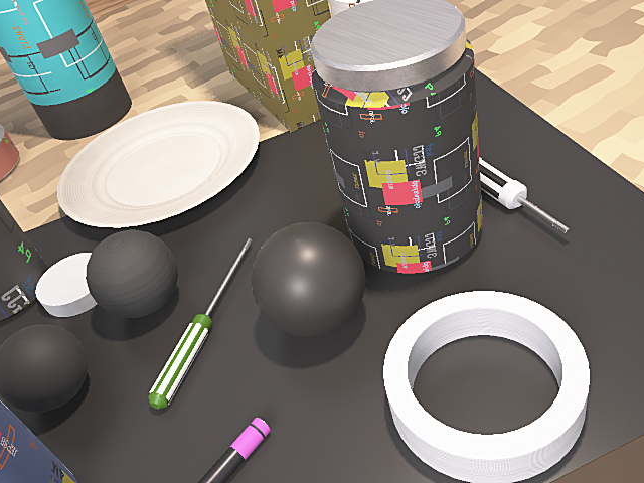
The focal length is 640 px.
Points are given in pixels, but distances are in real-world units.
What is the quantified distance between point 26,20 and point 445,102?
0.403 meters

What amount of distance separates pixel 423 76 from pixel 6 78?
63.8 centimetres

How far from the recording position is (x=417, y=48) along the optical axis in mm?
312

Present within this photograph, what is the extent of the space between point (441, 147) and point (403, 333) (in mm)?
102

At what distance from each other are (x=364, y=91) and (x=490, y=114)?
23.0 centimetres

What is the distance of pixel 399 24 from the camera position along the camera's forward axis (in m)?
0.335

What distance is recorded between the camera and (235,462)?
32.6cm

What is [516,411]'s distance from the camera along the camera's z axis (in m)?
0.321

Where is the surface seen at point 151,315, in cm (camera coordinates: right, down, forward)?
(-11.3, 4.9, 42.8)

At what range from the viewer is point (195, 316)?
40.2cm

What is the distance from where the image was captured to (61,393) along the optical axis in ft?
1.198

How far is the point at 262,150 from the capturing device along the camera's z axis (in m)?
0.545

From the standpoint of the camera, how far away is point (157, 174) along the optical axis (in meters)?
0.544

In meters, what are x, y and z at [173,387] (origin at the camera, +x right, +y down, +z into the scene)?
(-0.085, 0.084, 0.369)

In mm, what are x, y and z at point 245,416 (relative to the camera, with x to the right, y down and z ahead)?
(-42, 96, 354)

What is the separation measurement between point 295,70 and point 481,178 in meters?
0.186

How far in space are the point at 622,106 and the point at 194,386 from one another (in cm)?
37.8

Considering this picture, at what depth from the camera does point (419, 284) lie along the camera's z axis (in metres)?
0.398
